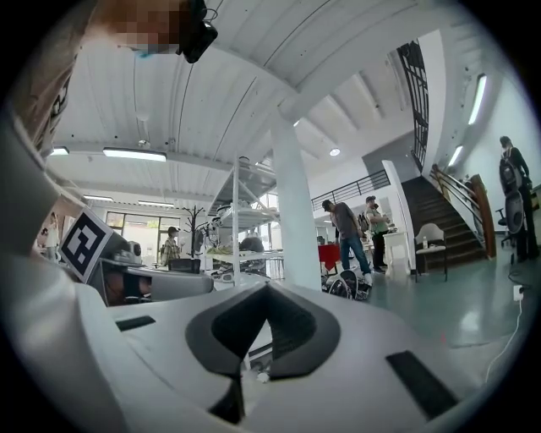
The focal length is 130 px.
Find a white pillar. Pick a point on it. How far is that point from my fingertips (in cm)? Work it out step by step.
Where the fingertips would meet: pixel (262, 275), depth ≈ 10.7 cm
White pillar: pixel (295, 220), depth ≈ 104.1 cm
Forward = object depth − fingertip depth = 104.1 − 10.7 = 93.4 cm
Right of the fingertips ≈ 21.3 cm
Down from the fingertips ≈ -1.0 cm
Distance = √(forward² + right² + down²) = √(93.4² + 21.3² + (-1.0)²) = 95.8 cm
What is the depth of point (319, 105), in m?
3.433
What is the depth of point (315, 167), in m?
6.548
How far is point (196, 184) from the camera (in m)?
2.965
